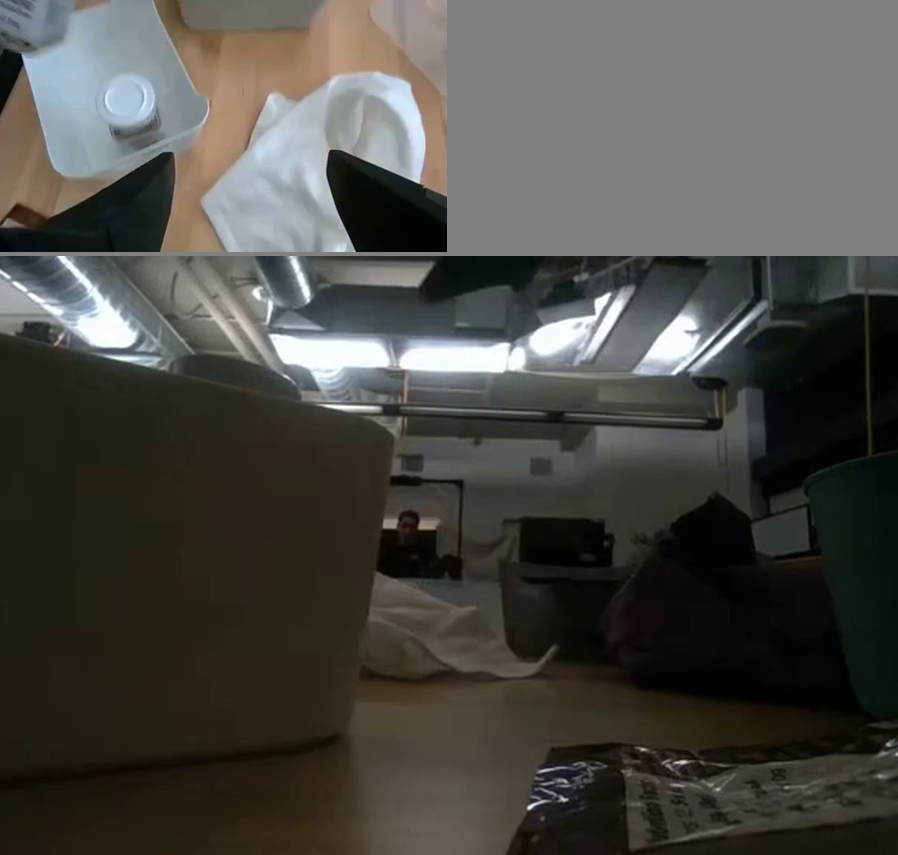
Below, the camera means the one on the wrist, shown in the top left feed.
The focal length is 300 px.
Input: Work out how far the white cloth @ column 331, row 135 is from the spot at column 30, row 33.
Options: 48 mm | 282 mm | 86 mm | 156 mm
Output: 282 mm
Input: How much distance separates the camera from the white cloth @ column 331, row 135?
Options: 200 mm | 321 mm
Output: 321 mm
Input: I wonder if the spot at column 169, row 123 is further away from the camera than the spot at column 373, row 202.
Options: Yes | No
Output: Yes
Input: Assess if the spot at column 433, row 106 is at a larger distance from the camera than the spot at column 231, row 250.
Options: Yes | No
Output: Yes
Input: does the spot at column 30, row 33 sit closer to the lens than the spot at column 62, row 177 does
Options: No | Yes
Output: Yes
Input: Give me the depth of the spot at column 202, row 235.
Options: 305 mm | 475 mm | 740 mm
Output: 305 mm
